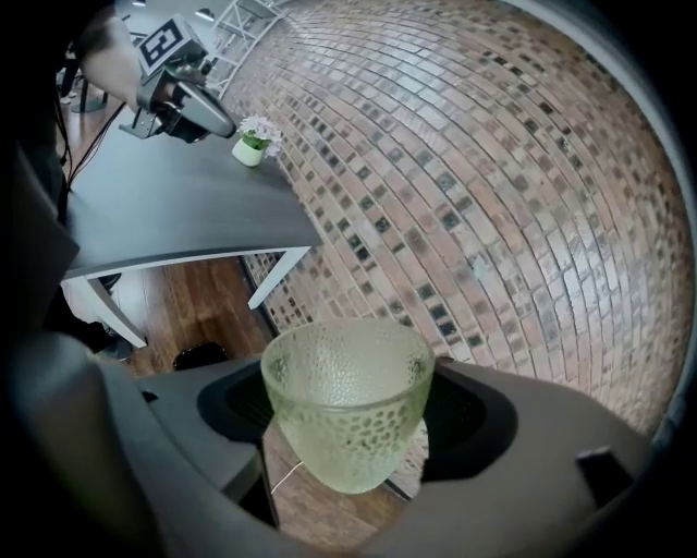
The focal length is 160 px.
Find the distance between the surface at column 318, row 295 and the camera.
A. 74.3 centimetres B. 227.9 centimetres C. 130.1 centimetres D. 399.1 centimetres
A. 74.3 centimetres
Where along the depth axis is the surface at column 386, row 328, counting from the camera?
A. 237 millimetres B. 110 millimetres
B. 110 millimetres
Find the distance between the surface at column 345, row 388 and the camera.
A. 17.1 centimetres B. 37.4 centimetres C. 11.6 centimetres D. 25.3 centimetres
C. 11.6 centimetres
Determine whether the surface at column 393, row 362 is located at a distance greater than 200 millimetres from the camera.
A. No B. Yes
A. No
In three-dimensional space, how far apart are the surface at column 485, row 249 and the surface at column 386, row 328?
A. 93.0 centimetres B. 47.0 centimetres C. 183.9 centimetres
B. 47.0 centimetres
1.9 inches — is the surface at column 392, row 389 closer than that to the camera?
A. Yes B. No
B. No
